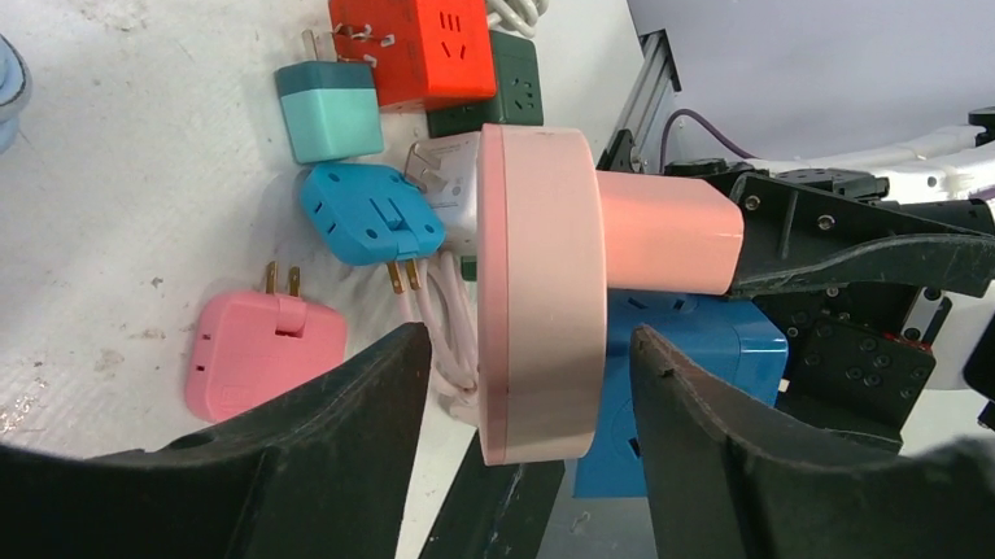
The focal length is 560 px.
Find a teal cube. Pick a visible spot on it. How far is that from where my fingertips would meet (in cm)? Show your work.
Where the fingertips would meet: at (527, 334), depth ~ 14.9 cm
Teal cube: at (331, 109), depth ~ 26.2 cm
Ahead = object depth - fingertip depth = 26.2 - 14.9 = 11.3 cm
Right of the fingertips ~ -9.6 cm
Down from the fingertips ~ -9.2 cm
Total distance = sqrt(ahead**2 + right**2 + down**2) = sqrt(11.3**2 + (-9.6)**2 + (-9.2)**2) = 17.4 cm
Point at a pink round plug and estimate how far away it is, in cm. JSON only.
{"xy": [540, 295], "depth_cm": 13.7}
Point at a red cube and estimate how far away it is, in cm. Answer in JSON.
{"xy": [413, 38], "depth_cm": 26.9}
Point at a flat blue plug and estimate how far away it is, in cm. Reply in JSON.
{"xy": [370, 213], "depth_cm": 26.9}
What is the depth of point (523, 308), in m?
0.136
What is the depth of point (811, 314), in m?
0.252
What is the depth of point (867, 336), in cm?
24.4
